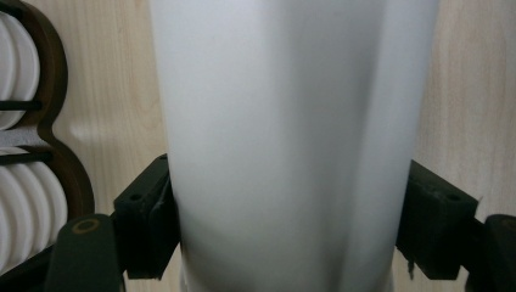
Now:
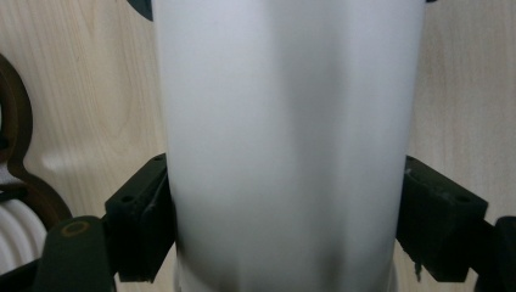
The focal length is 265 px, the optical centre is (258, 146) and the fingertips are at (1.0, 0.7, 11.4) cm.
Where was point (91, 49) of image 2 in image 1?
[135, 21]
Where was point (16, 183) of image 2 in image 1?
[43, 146]
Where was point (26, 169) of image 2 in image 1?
[53, 134]
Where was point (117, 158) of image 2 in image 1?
[144, 134]
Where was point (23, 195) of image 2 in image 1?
[48, 159]
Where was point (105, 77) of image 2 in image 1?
[144, 50]
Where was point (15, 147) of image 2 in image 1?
[47, 111]
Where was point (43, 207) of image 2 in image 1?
[65, 173]
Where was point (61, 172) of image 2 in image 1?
[87, 141]
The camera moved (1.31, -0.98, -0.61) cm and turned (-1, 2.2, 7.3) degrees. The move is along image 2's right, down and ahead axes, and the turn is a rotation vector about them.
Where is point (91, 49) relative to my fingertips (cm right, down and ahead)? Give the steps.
In image 1: (135, 21)
Lens distortion: small
Corrected for the turn = (135, 21) rotated by (1, -2.2, -7.3) degrees = (106, 31)
Disparity in y = 31 - 49 = -18 px
Pixels from centre = 31 - 146 = -115 px
Depth = (focal length * move down - pixels from centre * move ahead) / disparity = (265 * (-0.98) - (-115) * (-0.61)) / (-18) = (-259.7 - 70.15) / (-18) = -329.85 / (-18) = 18.3 cm
Right of the camera = (x - centre x) * depth / focal length = (91 - 258) * 18.3 / 265 = -11.5 cm
Down from the camera = (y - centre y) * depth / focal length = (49 - 146) * 18.3 / 265 = -6.7 cm
Offset = (right, down, depth) - fingertips = (-11.5, -6.7, 18.3) - (1.0, 0.7, 11.4) = (-12.5, -7.4, 6.9) cm
Is that point where the fingertips would close? no
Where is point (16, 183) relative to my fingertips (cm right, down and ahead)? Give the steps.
In image 1: (43, 146)
Lens distortion: small
Corrected for the turn = (43, 146) rotated by (1, -2.2, -7.3) degrees = (27, 170)
Disparity in y = 170 - 183 = -13 px
Pixels from centre = 170 - 146 = 24 px
Depth = (focal length * move down - pixels from centre * move ahead) / disparity = (265 * (-0.98) - 24 * (-0.61)) / (-13) = (-259.7 - (-14.64)) / (-13) = -245.06 / (-13) = 18.9 cm
Right of the camera = (x - centre x) * depth / focal length = (16 - 258) * 18.9 / 265 = -17.3 cm
Down from the camera = (y - centre y) * depth / focal length = (183 - 146) * 18.9 / 265 = 2.6 cm
Offset = (right, down, depth) - fingertips = (-17.3, 2.6, 18.9) - (1.0, 0.7, 11.4) = (-18.3, 1.9, 7.5) cm
Is that point where the fingertips would close? no
